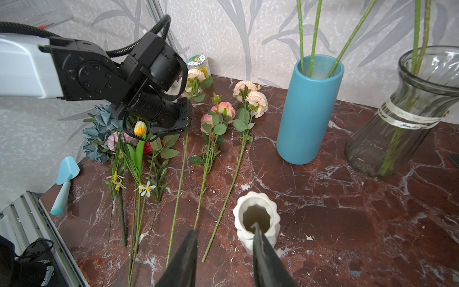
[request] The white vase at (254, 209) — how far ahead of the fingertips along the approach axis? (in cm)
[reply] 8.7cm
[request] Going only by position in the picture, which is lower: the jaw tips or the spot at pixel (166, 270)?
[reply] the spot at pixel (166, 270)
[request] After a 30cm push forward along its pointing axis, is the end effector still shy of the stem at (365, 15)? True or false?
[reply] false
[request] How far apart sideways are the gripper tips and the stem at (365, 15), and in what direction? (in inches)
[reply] 7.4in to the right
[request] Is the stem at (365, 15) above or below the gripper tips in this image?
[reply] above
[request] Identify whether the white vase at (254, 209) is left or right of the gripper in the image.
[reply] right
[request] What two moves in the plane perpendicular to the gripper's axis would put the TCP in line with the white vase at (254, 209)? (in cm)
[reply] 3.7cm to the right, then 7.4cm down
